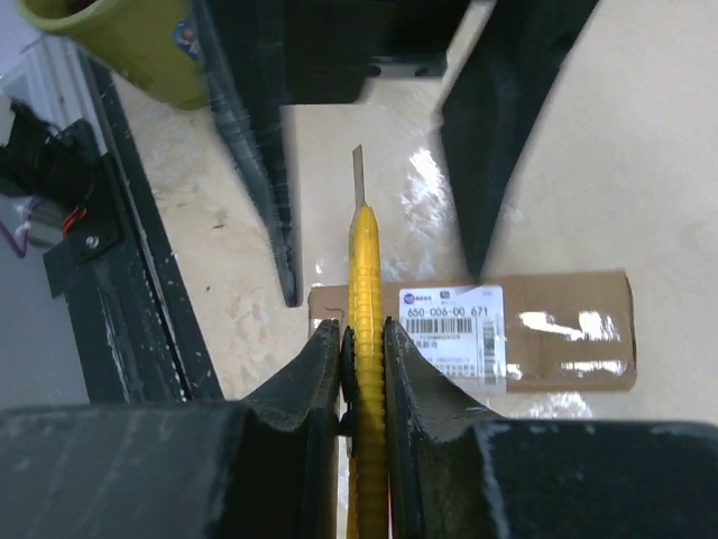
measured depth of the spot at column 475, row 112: 140 millimeters
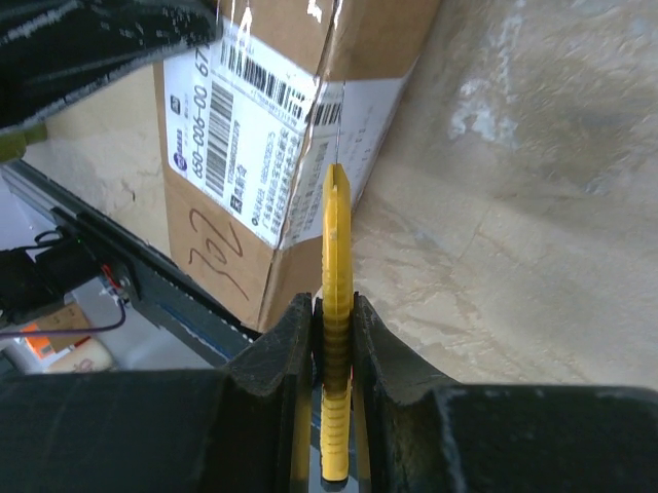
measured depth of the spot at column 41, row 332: 480 millimeters
